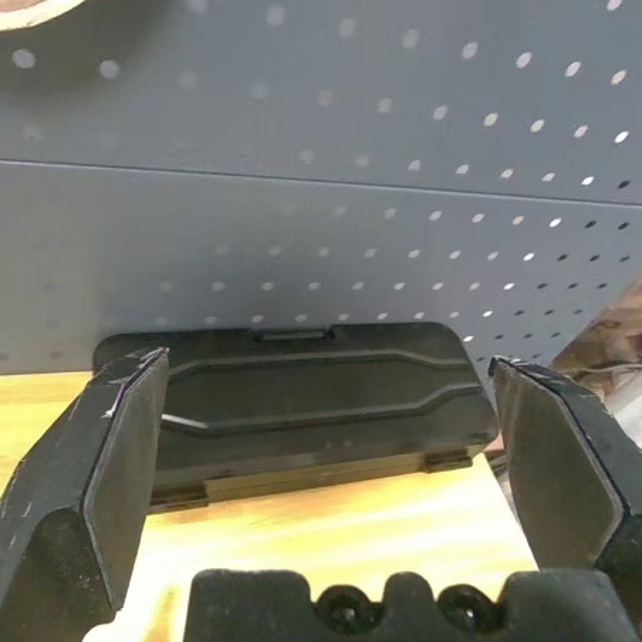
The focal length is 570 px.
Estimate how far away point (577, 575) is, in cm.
6.3
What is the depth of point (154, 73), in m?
0.182
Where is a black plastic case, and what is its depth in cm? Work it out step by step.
Location: (298, 408)
Opposite edges: (286, 330), (308, 487)
Span in pixels = sqrt((308 - 286)^2 + (487 - 330)^2) = 159 px
Real span ≈ 7.9 cm
Distance from the camera = focal length * real span / span in pixels = 570 * 7.9 / 159 = 28.3 cm
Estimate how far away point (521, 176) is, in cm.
26.2
